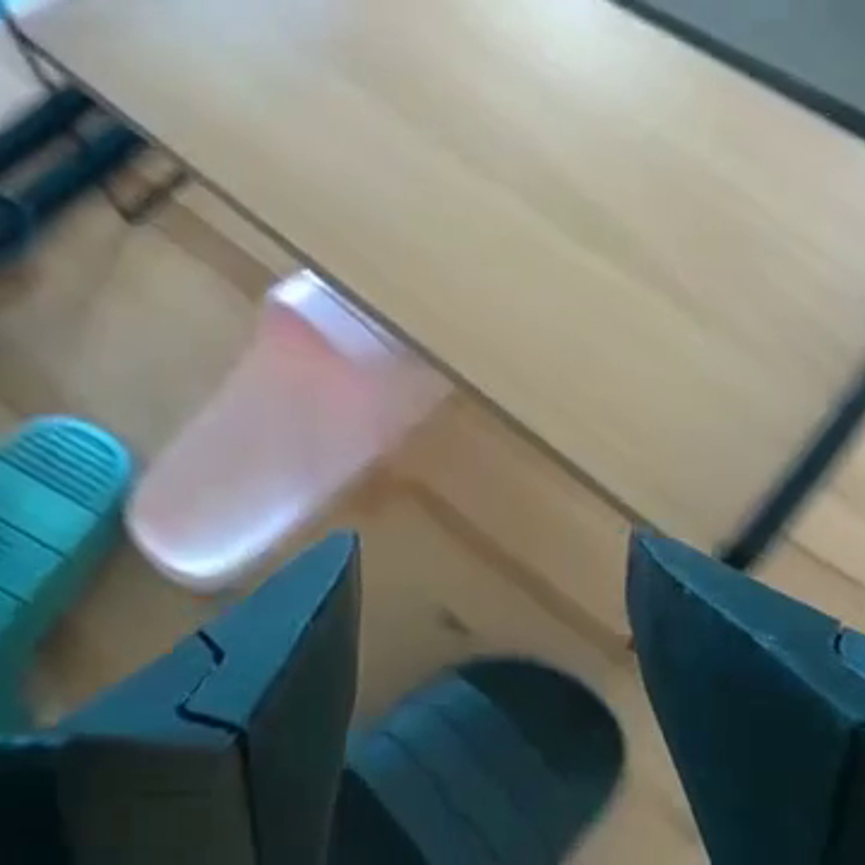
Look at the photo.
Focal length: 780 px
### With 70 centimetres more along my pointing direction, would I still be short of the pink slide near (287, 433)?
no

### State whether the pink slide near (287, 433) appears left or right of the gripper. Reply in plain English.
The pink slide near (287, 433) is positioned to the gripper's left.

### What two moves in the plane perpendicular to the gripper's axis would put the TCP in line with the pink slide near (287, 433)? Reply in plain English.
Aligning the claw with the pink slide near (287, 433) in the gripper frame takes 9.3 centimetres left and 9.8 centimetres down.

